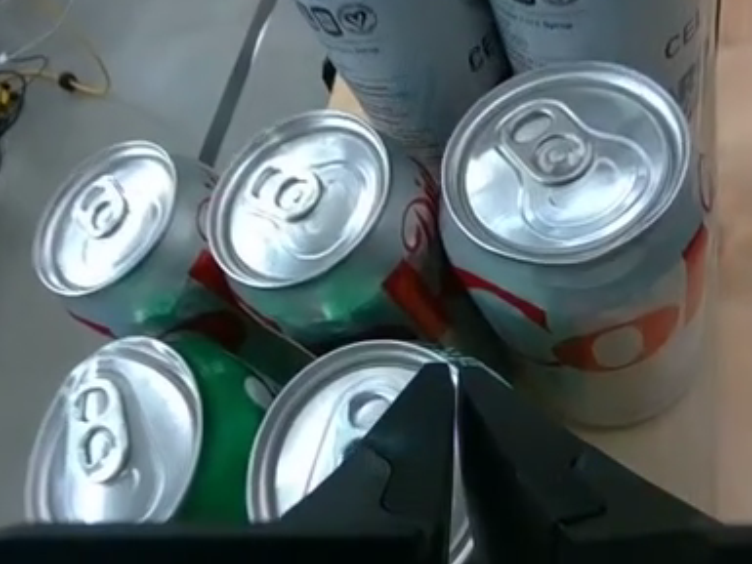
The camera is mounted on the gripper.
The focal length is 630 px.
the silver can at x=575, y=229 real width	6 cm
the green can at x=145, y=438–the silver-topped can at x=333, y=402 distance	5 cm
